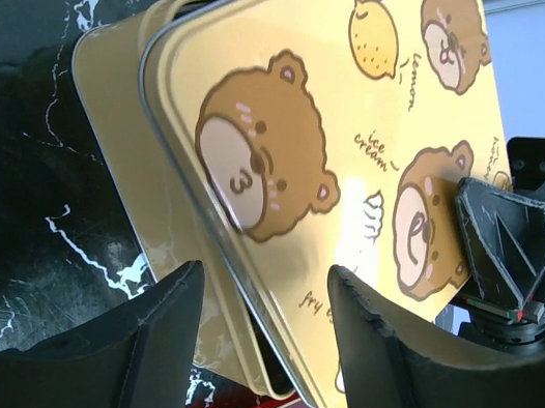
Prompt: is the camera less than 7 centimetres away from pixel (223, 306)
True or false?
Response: false

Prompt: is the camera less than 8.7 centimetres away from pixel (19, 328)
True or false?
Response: false

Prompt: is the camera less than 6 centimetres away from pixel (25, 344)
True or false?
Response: false

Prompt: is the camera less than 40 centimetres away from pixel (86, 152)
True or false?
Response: true

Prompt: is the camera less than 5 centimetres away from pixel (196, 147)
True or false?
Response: false

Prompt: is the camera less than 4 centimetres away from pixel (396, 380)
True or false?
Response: false

